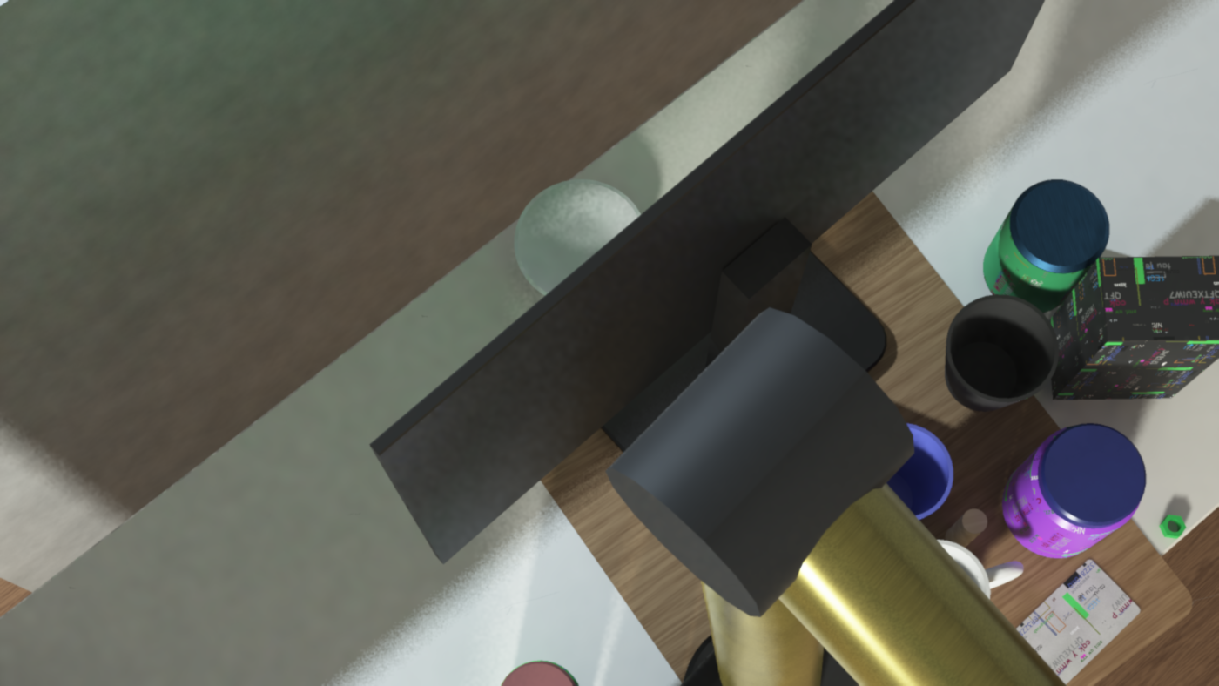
For this image, is the monitor near (699, 269) less than 0.7 metres away from the camera? True or false? False
If I'm looking through this camera, how far away is pixel (1065, 371)? (Unit: m) No need to be exact. Number only. 1.4
Give me the range from the camera to the nut near (1177, 521). (Unit: m) No need to be exact. Number only. 1.4
Check: the box near (1137, 328) nearer than 0.6 metres to camera? True or false? False
